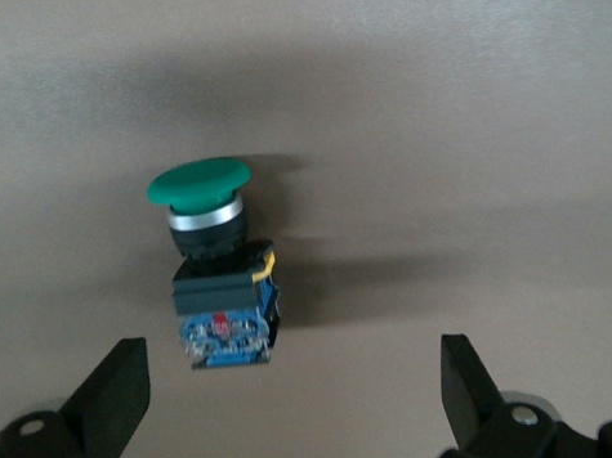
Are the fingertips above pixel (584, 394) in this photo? Yes
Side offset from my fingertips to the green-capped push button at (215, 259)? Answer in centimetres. Left: 3.2 centimetres
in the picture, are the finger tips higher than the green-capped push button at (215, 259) No
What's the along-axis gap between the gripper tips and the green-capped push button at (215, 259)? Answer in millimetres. About 32 millimetres
